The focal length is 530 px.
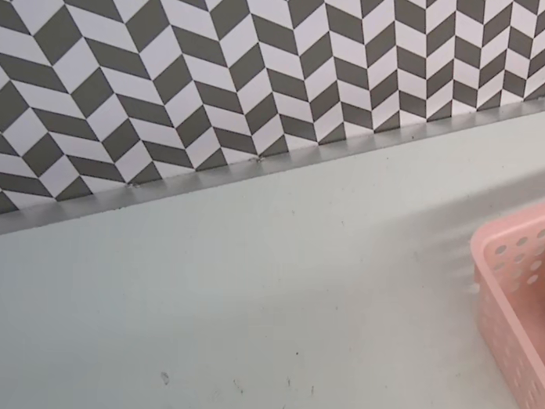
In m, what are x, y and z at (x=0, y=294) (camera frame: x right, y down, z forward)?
(-0.173, 0.062, 0.448)

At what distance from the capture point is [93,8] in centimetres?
40.1

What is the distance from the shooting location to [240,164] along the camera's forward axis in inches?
19.66

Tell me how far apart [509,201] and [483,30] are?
0.14 m

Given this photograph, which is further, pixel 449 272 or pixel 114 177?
pixel 114 177

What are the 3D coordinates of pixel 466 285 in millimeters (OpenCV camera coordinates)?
(141, 56, 366)

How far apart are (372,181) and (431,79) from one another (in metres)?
0.10

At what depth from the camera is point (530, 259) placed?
0.32m

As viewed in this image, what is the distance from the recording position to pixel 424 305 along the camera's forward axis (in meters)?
0.36

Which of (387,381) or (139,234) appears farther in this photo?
(139,234)

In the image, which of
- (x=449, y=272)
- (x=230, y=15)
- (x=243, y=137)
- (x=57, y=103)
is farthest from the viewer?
(x=243, y=137)

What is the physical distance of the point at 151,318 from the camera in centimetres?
40.8

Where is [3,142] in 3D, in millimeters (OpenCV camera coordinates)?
(-172, -36, 465)

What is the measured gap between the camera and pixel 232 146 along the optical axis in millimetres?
486

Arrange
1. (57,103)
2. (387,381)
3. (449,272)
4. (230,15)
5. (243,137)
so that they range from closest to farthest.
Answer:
1. (387,381)
2. (449,272)
3. (230,15)
4. (57,103)
5. (243,137)

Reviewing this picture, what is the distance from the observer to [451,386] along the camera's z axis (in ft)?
1.06

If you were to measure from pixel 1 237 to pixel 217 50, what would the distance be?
20.6cm

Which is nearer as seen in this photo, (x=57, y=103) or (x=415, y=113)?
(x=57, y=103)

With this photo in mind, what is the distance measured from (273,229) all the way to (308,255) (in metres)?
0.04

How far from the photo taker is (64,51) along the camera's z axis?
0.42 m

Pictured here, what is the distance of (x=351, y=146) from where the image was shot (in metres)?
0.49

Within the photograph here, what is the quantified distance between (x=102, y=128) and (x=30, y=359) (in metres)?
0.16

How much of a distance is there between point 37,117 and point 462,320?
32.5cm
